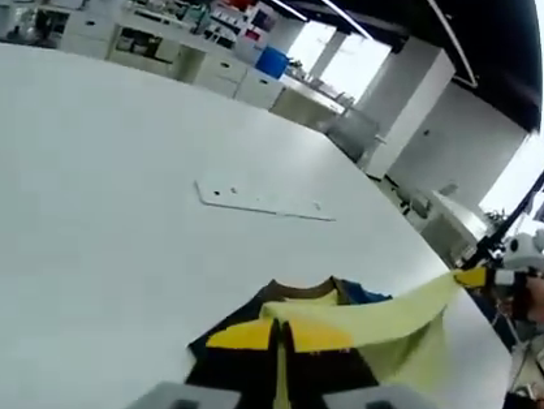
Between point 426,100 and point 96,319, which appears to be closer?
point 96,319

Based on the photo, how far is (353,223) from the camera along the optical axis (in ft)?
1.969

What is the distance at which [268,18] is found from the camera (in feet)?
14.083

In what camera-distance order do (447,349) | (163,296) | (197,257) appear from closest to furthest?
(163,296), (197,257), (447,349)

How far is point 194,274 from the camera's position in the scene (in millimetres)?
283

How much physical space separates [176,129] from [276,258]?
34.7 cm

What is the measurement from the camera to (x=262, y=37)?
4.493 metres

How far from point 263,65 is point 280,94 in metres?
0.367

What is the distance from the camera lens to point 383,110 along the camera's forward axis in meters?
4.105

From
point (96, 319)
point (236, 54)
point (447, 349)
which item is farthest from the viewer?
point (236, 54)

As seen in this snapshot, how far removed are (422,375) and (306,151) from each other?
27.80 inches

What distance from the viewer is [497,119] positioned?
3.491 meters

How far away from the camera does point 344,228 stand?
1.807 ft

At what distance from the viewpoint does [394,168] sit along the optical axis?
5.040m

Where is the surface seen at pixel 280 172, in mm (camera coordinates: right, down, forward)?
(19, -72, 616)

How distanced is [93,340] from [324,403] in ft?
0.657

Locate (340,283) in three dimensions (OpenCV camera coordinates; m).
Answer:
(0.099, 0.114, 0.380)

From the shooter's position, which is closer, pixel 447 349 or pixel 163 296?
pixel 163 296

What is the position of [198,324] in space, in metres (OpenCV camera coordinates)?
(-0.070, 0.113, 0.235)

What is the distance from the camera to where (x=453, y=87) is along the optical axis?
4126 mm

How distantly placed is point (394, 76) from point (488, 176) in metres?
2.389

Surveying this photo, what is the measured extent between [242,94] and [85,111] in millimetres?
1991

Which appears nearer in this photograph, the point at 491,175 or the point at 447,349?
the point at 447,349
